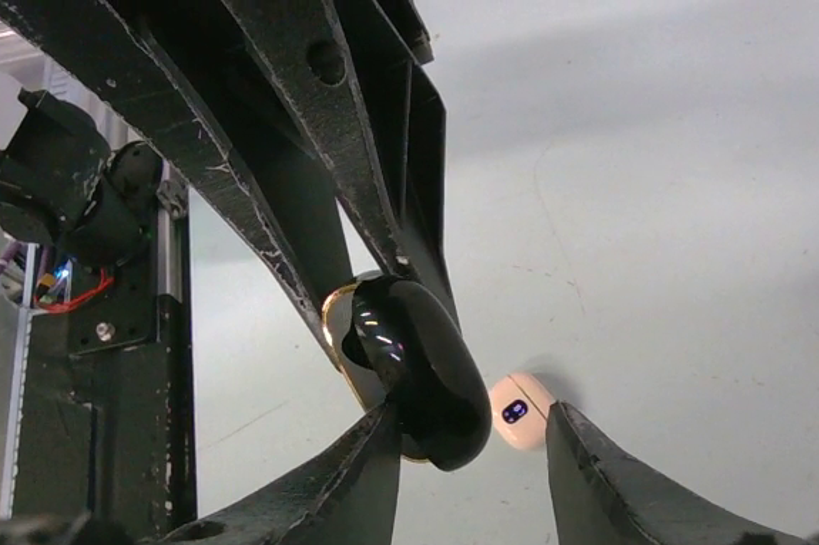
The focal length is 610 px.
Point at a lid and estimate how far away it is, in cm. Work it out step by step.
Position in the image: (416, 370)
Endpoints: (354, 281), (471, 459)
Apparent size = √((471 − 354)² + (459 − 281)²) = 213 px
True size ≈ 5.5 cm
Distance = focal length × true size ÷ apparent size = 610 × 5.5 ÷ 213 = 15.8 cm
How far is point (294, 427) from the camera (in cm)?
46.0
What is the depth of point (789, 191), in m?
0.504
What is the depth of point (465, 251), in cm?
50.4
